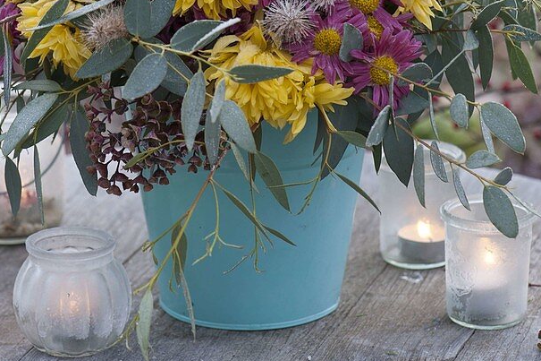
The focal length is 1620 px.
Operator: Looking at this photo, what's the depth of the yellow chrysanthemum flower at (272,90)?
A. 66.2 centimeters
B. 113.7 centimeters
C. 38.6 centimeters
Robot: B
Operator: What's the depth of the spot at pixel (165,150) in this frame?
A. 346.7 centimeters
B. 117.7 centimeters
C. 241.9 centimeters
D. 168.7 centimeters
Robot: B
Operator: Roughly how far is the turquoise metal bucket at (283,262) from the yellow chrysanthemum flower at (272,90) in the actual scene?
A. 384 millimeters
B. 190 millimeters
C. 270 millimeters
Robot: B
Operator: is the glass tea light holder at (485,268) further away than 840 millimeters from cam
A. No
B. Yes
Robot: B
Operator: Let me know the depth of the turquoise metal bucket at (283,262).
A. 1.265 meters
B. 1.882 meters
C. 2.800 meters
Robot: A
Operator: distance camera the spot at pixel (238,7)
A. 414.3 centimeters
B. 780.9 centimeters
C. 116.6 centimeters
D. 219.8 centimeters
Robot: C
